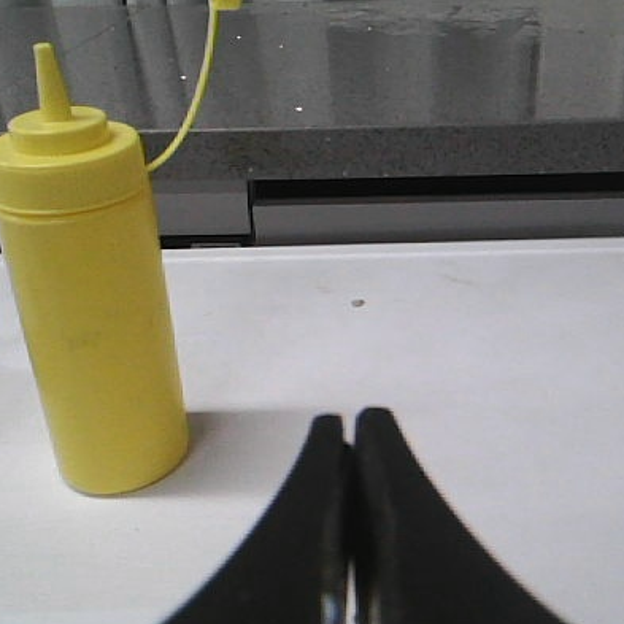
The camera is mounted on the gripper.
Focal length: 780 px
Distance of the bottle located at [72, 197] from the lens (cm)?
30.1 centimetres
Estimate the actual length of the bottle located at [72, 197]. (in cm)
20.1 centimetres
